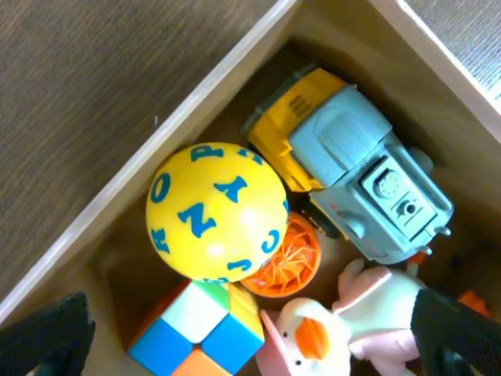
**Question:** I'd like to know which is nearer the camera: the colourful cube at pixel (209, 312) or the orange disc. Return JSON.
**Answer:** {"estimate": "colourful cube"}

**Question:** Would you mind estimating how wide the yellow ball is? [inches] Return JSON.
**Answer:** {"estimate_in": 2.4}

